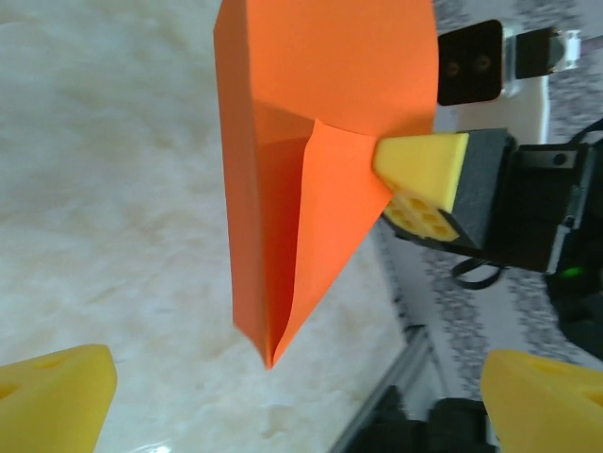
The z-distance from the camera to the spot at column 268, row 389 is 36.3 centimetres.
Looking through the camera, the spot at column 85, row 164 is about 27.4 centimetres away.
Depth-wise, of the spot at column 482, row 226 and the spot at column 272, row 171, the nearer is the spot at column 272, row 171.
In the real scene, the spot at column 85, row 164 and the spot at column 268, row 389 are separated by 25.8 centimetres, point to point.
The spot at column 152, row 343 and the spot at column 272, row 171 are 21.3 centimetres apart.
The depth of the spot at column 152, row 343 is 28.1 centimetres.
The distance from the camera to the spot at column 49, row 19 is 27.9 centimetres.
